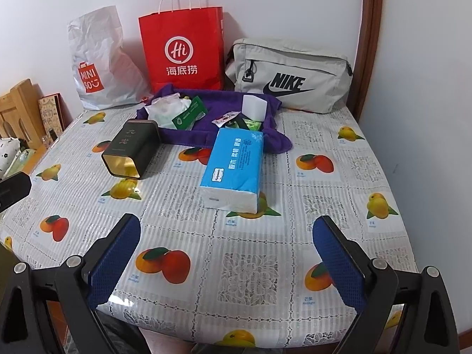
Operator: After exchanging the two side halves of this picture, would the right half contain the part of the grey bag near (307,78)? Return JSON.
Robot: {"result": "no"}
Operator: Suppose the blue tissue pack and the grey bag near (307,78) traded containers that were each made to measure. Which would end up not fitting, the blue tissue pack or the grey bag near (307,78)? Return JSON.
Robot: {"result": "the grey bag"}
